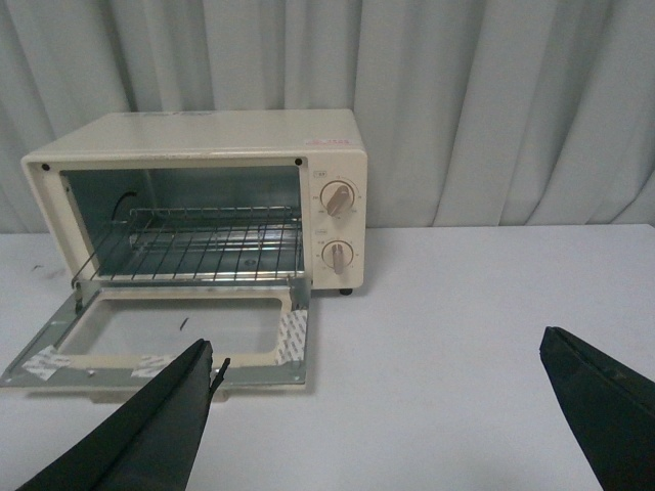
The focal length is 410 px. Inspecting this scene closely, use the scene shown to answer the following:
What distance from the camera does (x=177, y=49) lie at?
0.533 metres

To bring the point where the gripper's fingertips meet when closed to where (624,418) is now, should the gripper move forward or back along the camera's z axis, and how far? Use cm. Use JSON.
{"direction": "back", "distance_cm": 2.5}

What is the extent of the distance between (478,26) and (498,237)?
334 mm

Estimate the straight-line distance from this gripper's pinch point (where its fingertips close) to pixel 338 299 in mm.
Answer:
430

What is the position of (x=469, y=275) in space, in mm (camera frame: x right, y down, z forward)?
(206, 37, 595)

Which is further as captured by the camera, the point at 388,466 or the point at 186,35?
the point at 186,35

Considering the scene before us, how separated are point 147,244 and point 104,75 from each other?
0.757 ft

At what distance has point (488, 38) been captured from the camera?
52.1cm

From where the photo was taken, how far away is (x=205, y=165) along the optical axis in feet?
1.367

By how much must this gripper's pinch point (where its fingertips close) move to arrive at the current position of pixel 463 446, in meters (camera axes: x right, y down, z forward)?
(0.111, 0.150, 0.255)

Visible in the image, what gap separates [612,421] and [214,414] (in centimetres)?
36.3

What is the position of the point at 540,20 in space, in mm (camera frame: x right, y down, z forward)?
(269, -291, 511)

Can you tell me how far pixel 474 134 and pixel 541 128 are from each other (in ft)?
0.364

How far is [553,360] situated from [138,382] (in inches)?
15.02

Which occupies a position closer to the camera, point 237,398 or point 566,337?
point 566,337

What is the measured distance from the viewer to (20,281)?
558 mm

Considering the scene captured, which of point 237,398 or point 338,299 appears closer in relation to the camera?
point 237,398

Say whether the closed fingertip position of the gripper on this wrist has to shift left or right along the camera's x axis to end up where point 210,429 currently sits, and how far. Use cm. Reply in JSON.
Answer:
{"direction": "left", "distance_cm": 11.5}

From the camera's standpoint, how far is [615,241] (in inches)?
26.96

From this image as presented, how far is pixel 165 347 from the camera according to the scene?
17.55 inches

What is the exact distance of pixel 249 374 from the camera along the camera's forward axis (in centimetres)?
38.6

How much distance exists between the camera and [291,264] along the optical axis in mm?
532

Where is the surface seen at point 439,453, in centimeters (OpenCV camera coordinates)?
(9.6, 17.6, 35.0)

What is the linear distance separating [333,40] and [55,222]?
0.394 meters

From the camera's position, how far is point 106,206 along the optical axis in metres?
0.511

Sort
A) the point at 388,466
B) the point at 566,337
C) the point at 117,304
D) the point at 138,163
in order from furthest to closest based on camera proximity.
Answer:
the point at 117,304, the point at 138,163, the point at 388,466, the point at 566,337

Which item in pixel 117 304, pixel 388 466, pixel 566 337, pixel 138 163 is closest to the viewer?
pixel 566 337
